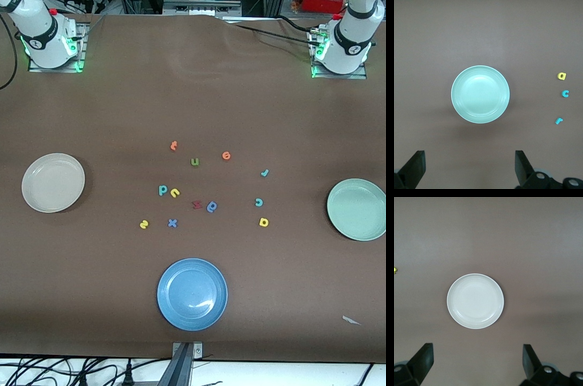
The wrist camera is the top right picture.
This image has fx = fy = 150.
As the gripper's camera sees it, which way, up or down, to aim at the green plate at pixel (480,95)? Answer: up
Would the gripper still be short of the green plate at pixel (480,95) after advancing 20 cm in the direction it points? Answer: yes
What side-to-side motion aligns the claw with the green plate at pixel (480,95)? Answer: right 0.9 cm
